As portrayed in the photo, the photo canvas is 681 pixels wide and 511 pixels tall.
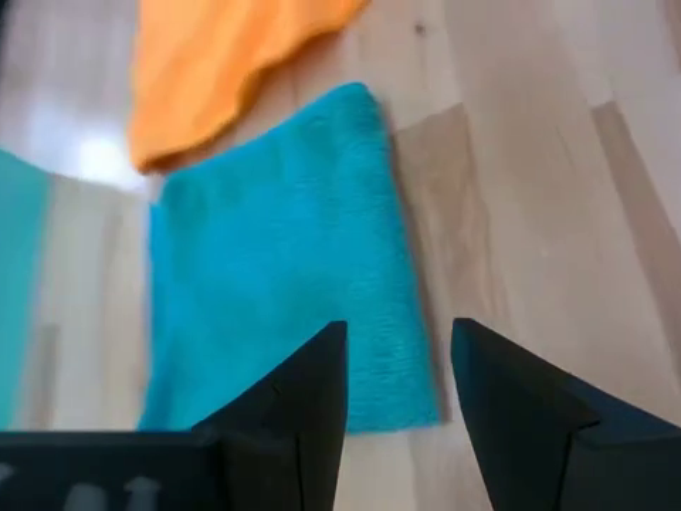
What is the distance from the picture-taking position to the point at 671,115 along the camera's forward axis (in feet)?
0.493

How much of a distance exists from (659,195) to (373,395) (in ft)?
0.398

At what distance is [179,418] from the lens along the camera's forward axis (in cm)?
23.0

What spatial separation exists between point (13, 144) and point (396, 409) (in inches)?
20.02

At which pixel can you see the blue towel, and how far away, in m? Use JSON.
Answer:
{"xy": [280, 243], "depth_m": 0.219}

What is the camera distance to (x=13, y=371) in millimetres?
344

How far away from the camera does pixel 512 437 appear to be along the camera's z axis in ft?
0.237

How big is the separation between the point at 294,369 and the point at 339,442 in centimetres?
2.4

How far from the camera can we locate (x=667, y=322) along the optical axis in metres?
0.136

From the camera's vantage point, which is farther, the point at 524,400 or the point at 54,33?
the point at 54,33

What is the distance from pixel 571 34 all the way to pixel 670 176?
7.1 centimetres

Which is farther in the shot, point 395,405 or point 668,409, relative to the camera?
point 395,405

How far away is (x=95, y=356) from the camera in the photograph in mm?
298

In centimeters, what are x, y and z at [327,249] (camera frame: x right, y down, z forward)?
(-0.6, -0.3, 20.4)

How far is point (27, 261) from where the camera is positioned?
1.219 feet

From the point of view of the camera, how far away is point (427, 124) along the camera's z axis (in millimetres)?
204

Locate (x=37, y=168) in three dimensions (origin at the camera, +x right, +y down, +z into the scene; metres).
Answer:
(-0.259, -0.075, 0.398)

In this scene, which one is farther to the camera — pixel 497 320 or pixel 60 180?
pixel 60 180
